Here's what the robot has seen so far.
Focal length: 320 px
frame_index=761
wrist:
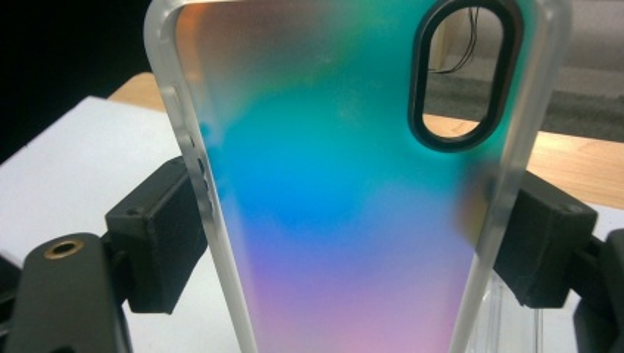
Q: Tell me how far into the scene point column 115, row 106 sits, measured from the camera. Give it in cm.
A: 51.3
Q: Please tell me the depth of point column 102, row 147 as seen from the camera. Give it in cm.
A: 45.0
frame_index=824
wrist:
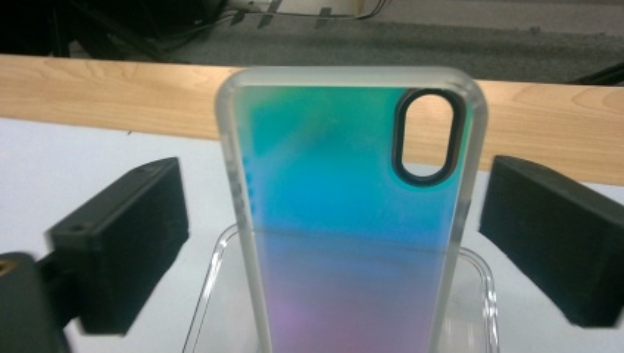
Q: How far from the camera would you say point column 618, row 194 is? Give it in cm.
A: 19.1
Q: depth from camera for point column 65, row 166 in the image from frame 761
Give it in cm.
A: 43.7
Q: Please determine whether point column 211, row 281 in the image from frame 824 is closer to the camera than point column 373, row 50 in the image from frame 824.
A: yep
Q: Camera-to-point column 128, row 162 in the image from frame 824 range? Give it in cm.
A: 25.0
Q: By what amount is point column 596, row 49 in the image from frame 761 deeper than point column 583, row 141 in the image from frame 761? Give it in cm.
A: 98.0
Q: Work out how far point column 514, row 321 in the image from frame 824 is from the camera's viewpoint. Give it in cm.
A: 15.8
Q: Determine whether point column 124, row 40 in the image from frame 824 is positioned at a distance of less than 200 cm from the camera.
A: yep
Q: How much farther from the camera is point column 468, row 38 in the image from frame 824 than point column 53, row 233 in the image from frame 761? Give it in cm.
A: 90.1
